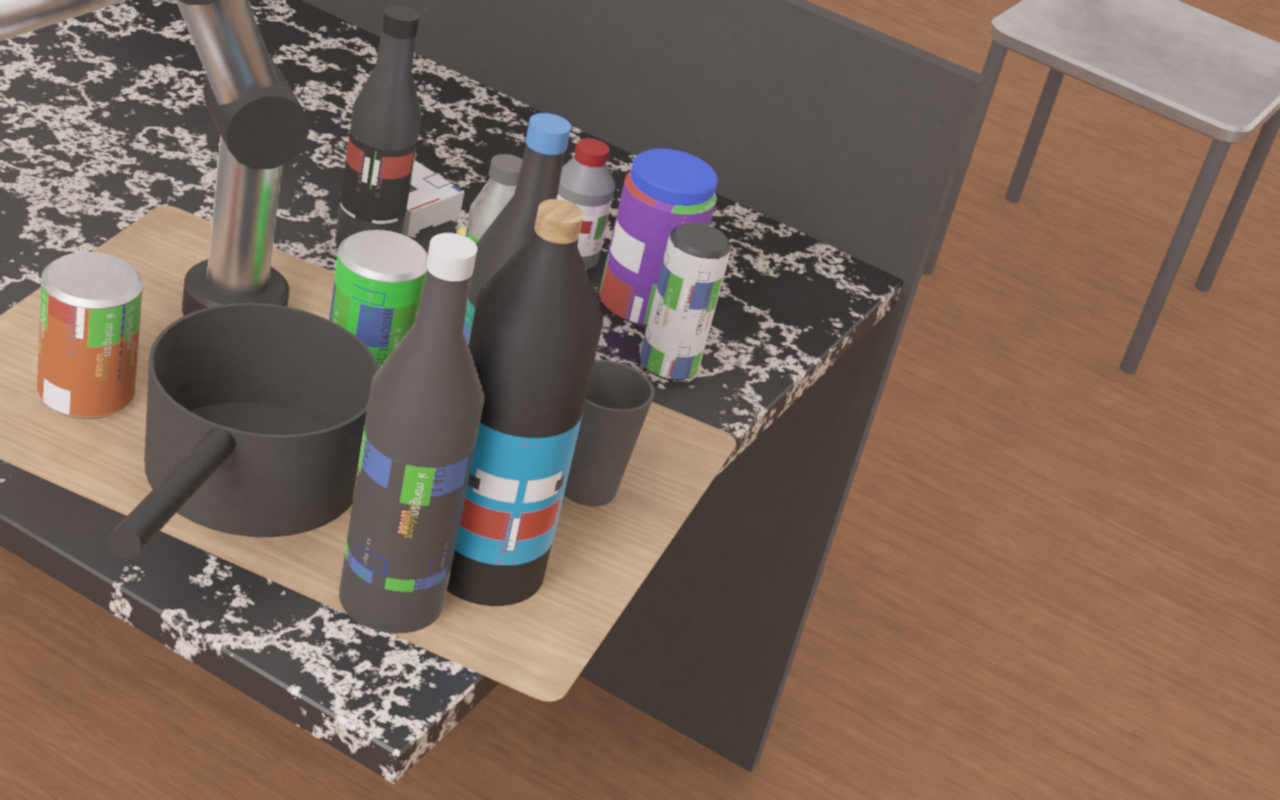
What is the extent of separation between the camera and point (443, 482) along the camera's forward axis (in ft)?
4.473

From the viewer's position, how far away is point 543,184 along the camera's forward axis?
4.821ft

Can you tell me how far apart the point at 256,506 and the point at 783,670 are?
955 mm

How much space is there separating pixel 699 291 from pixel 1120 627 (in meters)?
1.266

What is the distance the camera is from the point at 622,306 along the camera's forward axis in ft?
5.961

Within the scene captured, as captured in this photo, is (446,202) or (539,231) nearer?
(539,231)

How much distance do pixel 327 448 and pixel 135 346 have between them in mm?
198

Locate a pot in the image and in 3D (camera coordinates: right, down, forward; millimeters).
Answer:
(252,393), at (-308, -5, 1607)

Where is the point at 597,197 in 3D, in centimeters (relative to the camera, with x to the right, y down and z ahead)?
(-3.9, -18.4, 184.2)

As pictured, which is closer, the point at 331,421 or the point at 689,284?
the point at 331,421

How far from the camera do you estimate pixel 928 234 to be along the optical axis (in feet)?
6.428

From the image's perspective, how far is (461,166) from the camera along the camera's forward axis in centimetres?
199.8

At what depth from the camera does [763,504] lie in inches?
86.62

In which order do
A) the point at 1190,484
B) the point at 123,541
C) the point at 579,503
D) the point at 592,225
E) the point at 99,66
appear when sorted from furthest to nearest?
the point at 1190,484, the point at 99,66, the point at 592,225, the point at 579,503, the point at 123,541

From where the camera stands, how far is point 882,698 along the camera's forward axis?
8.306 feet

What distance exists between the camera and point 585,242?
186.8cm

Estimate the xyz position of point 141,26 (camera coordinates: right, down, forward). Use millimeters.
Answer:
(-517, -387, 2100)

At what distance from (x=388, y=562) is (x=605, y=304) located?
500mm
